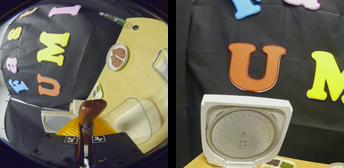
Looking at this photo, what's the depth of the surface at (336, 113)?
By my estimate, the surface at (336, 113) is 79.5 cm from the camera.
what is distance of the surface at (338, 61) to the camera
The distance from the camera to the surface at (338, 61) is 79.7 cm.
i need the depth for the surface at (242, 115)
The surface at (242, 115) appears at a camera distance of 36.5 cm.
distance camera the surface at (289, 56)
The camera's distance to the surface at (289, 56) comes out to 84.4 cm.
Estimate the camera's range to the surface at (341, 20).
The surface at (341, 20) has a depth from the camera of 78.1 cm.
